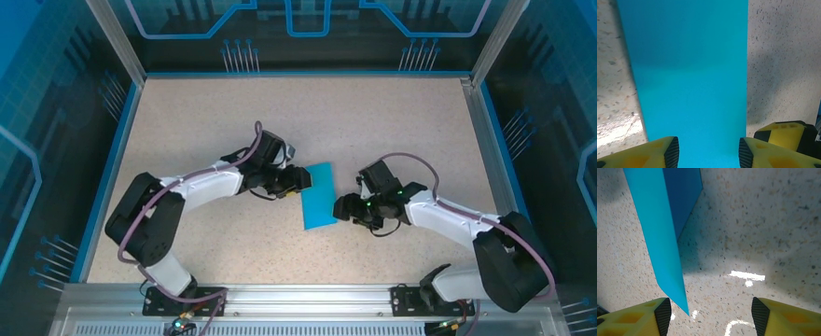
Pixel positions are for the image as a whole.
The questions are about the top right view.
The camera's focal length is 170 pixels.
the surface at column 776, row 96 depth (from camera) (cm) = 30.1
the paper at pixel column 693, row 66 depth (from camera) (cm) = 15.8
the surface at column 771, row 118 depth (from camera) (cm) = 30.9
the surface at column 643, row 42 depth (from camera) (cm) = 12.2
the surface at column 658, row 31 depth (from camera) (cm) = 12.8
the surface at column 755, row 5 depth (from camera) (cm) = 20.2
